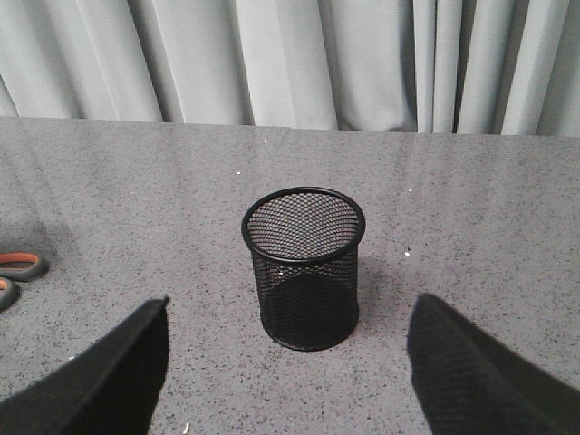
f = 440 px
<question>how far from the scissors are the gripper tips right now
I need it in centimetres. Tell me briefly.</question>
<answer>Estimated at 42.3 centimeters.</answer>
